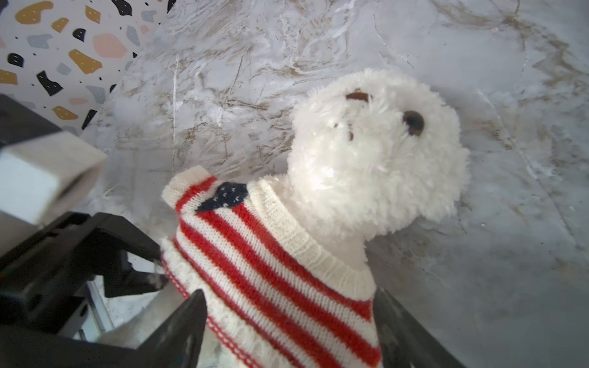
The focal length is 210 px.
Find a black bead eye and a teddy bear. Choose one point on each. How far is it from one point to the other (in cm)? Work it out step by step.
Black bead eye: at (412, 116), depth ≈ 13.2 cm
Teddy bear: at (267, 243), depth ≈ 13.1 cm
Difference in the image plane ≈ 11.9 cm
Depth difference = 13.2 - 13.1 = 0.1 cm
Total distance = √(difference in the image plane² + depth difference²) = √(11.9² + 0.1²) = 11.9 cm
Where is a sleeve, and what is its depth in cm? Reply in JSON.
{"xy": [191, 188], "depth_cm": 15.9}
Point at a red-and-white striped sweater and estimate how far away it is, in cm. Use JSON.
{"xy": [289, 302], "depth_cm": 12.2}
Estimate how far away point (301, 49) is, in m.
0.296
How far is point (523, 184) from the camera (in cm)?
16.1
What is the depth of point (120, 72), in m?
0.533
